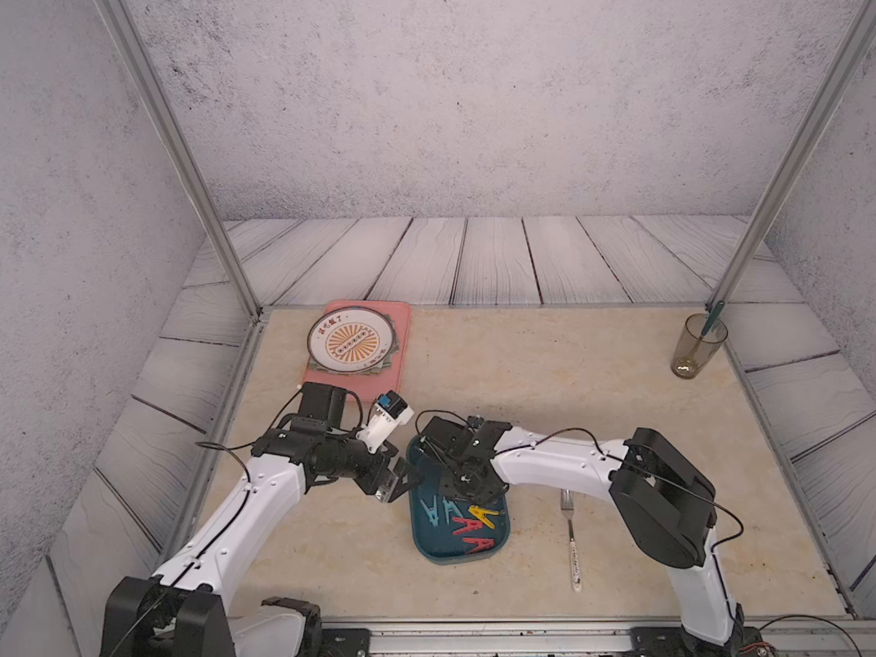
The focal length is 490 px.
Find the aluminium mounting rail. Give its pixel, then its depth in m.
(572, 654), 0.759 m
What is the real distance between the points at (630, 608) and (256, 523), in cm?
62.5
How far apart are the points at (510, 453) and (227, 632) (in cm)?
35.0
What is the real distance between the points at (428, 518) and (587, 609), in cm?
30.2
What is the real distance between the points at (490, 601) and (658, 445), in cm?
44.2
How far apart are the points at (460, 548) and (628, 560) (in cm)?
29.3
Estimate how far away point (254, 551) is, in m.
0.50
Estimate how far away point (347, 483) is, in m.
0.74
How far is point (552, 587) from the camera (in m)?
0.81
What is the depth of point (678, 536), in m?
0.49
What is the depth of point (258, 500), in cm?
51.8
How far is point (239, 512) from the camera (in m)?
0.49
